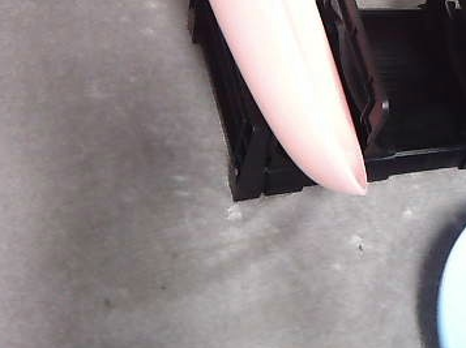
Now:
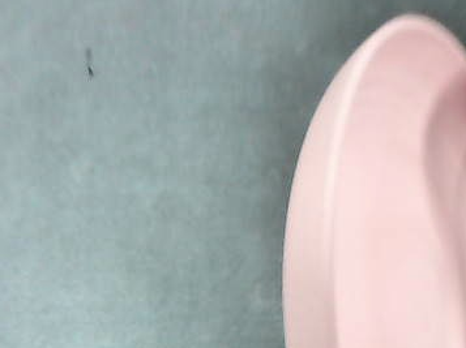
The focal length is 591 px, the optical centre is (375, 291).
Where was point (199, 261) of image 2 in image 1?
[28, 66]
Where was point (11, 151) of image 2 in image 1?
out of view
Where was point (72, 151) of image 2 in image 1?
out of view
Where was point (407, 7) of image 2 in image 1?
out of view
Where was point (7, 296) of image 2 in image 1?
out of view
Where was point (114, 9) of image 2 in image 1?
out of view
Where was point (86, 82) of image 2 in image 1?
out of view
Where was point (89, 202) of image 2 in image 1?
out of view
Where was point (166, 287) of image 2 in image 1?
out of view
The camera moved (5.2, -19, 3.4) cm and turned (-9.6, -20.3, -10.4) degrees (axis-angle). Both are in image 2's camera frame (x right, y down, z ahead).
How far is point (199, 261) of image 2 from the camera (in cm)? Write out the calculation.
In image 1: (28, 66)
Lens distortion: small
Without the rotation = (28, 66) rotated by (9.6, 20.3, 10.4) degrees = (303, -60)
Parallax in y = -60 - 261 = -321 px
Pixels from centre = -60 - 291 = -351 px
Depth = (focal length · move down - pixels from centre · move ahead) / parallax = (591 · (-19) - (-351) · 3.4) / (-321) = (-11229 - (-1193.4)) / (-321) = -10035.6 / (-321) = 31.3 cm
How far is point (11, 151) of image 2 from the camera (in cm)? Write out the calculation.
In image 1: out of view, so can't triangulate
Depth ≈ 31.6 cm
